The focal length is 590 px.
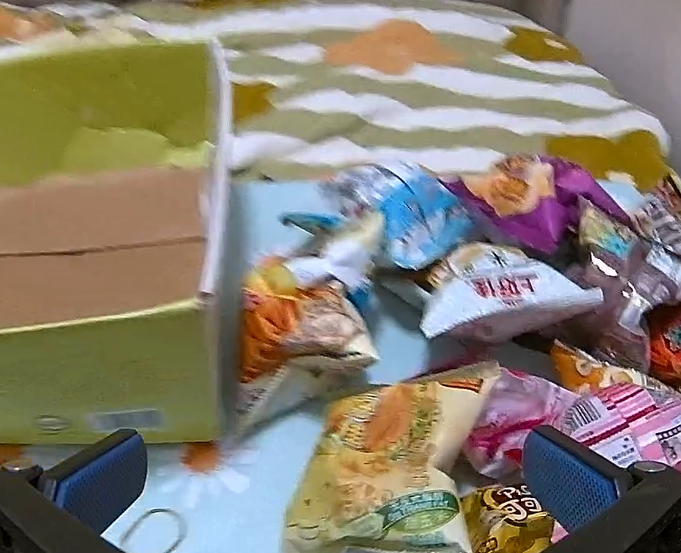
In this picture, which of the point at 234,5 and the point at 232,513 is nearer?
the point at 232,513

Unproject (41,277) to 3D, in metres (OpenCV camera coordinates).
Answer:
(-0.234, -0.001, 0.417)

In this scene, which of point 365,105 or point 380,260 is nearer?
point 380,260

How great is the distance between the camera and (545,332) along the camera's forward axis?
394 millimetres

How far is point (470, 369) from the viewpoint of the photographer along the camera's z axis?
1.027ft

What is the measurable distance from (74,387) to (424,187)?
0.901 feet

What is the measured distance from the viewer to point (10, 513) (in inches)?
2.95

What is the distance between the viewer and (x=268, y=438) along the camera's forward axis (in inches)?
13.79

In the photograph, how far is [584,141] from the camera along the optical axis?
94.2 cm

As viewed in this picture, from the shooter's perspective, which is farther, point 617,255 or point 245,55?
point 245,55

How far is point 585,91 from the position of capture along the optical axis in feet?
3.53

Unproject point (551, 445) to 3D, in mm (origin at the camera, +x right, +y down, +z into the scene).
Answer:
(48, 38, 123)

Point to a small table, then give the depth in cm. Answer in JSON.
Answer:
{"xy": [260, 548], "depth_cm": 29.9}

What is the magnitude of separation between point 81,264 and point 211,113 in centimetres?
17.6

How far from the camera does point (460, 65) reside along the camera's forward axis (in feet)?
3.61

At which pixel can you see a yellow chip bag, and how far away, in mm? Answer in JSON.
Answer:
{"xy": [385, 465], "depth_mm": 280}

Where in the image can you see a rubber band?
(154, 533)

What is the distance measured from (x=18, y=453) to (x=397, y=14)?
116.5 cm

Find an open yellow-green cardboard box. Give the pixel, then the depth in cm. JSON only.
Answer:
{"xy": [47, 383], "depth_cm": 26.8}

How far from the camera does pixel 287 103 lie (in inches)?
37.15

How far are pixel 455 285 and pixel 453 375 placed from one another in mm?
62
